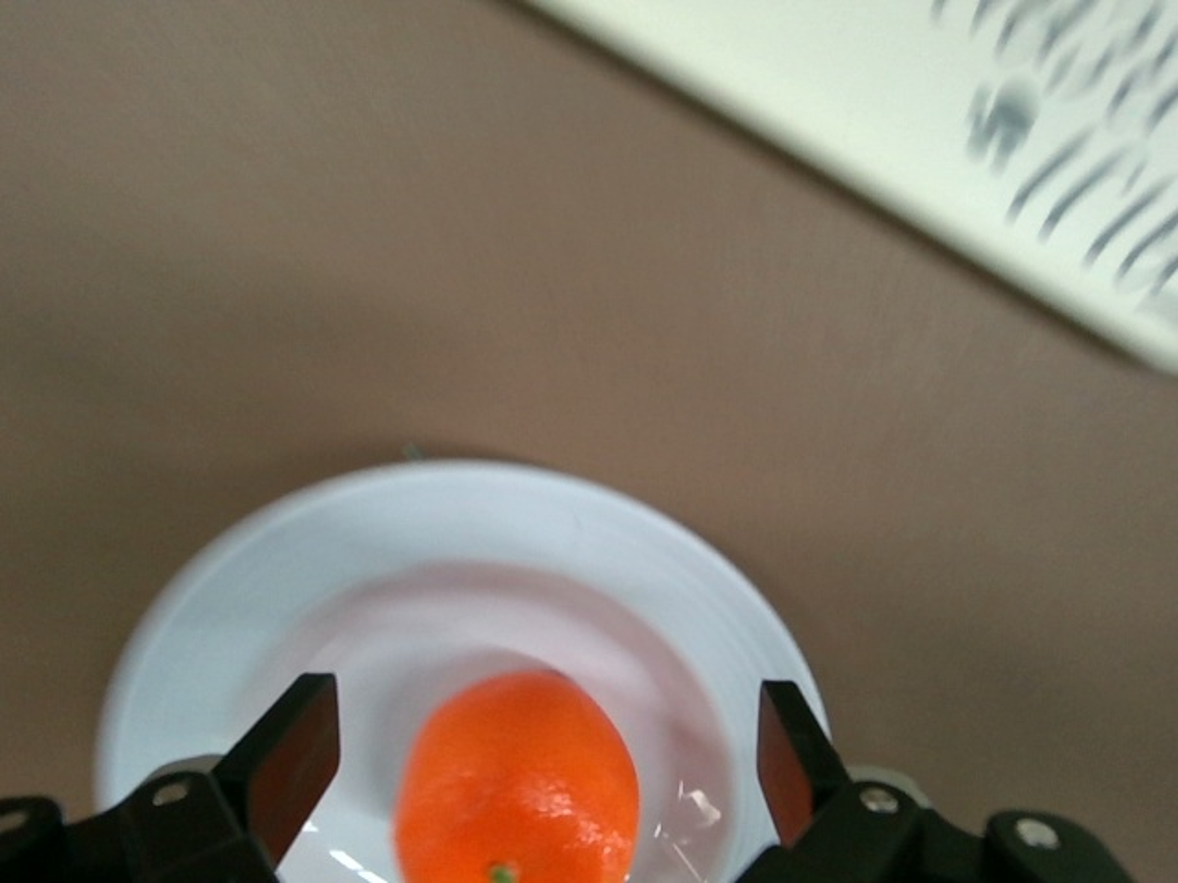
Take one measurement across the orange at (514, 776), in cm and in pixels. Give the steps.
True size ≈ 6.6 cm
Edge pixels: (405, 776), (635, 776)
Apparent size = 635 − 405 = 230 px
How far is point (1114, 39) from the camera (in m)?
0.20
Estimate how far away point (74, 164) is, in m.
0.20
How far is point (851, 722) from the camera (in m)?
0.24
